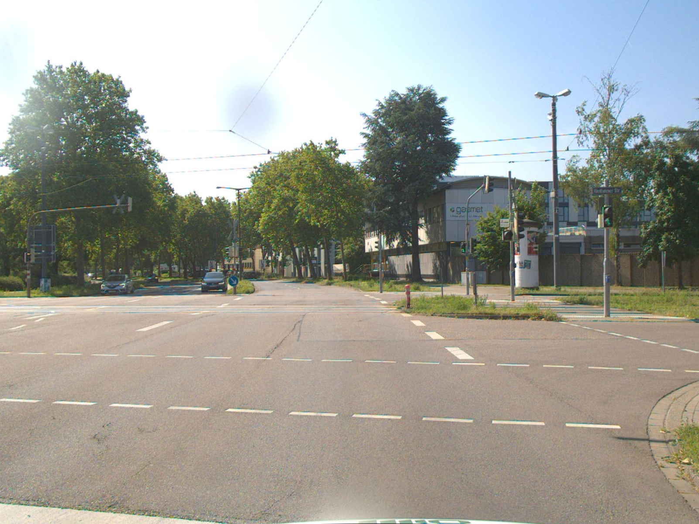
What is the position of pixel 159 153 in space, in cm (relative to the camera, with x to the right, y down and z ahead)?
(-1711, -936, 6423)

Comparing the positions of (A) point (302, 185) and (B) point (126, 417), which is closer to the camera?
(B) point (126, 417)

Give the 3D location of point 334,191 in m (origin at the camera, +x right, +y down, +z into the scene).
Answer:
(-1.29, -5.93, 62.02)

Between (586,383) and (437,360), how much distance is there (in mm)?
2801

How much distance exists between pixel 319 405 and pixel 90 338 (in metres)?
9.37

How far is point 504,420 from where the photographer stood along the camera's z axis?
692 cm

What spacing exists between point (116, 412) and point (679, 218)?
40.8 m

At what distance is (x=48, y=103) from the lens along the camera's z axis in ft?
186

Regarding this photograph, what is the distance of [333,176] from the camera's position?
6367 cm

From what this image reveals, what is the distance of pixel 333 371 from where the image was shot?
10126mm

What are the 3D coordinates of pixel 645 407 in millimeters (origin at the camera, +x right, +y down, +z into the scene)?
(3208, 1510, 7547)

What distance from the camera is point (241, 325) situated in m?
18.2

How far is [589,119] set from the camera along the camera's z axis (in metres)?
46.5

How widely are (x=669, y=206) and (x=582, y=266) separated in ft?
38.9

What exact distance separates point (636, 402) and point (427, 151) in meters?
57.9

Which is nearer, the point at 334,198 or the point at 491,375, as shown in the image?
the point at 491,375

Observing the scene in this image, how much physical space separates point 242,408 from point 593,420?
365 cm

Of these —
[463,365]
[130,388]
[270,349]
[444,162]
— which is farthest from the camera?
[444,162]

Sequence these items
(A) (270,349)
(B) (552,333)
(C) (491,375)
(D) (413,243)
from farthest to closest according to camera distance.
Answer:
1. (D) (413,243)
2. (B) (552,333)
3. (A) (270,349)
4. (C) (491,375)

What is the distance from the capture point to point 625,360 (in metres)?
11.2

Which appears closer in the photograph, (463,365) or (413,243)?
(463,365)

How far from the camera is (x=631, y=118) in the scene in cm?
4599

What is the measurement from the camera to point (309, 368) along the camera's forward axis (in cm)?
1059
